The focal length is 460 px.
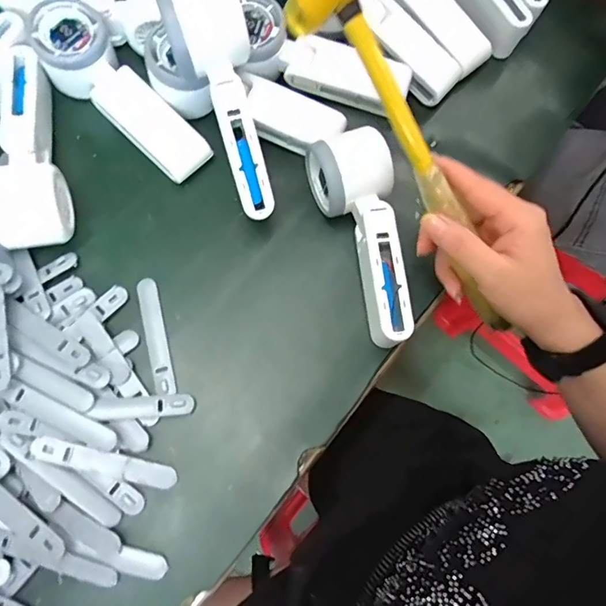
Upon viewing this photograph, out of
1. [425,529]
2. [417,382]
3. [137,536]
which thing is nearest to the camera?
[137,536]

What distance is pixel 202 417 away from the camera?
33.4 cm

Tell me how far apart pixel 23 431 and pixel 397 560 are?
0.27 meters

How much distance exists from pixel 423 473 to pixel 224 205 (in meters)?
0.31

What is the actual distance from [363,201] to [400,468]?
26.3 cm

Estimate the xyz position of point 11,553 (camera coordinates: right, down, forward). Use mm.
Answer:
(-187, 160, 295)

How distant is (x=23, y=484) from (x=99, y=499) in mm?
49

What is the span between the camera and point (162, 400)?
1.085 ft

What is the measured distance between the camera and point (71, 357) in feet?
1.05

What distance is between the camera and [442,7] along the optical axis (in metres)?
0.41

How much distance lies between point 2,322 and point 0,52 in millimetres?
224

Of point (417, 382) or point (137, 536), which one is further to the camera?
point (417, 382)

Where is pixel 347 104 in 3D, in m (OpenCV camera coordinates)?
(0.038, -0.173, 0.402)

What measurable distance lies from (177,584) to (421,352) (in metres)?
0.85

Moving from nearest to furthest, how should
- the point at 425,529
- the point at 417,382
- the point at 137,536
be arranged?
the point at 137,536 → the point at 425,529 → the point at 417,382

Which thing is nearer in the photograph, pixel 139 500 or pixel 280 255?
pixel 139 500

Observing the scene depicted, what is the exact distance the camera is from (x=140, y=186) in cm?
39.0

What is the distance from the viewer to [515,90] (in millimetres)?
446

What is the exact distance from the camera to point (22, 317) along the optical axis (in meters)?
0.34

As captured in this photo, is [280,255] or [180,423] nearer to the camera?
[180,423]

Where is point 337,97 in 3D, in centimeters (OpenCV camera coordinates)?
(3.0, -17.8, 40.0)

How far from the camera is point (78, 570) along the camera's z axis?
0.30 m

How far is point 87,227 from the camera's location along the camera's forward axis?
37.4cm
